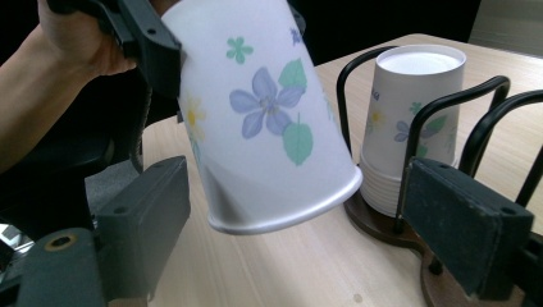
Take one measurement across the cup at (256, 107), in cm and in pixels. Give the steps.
True size ≈ 5.4 cm
Endpoints: (186, 126), (323, 91)
Size in the image = √((323 − 186)² + (126 − 91)²) = 141 px
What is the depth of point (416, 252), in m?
0.217
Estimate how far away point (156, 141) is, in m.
0.435
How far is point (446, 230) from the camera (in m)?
0.068
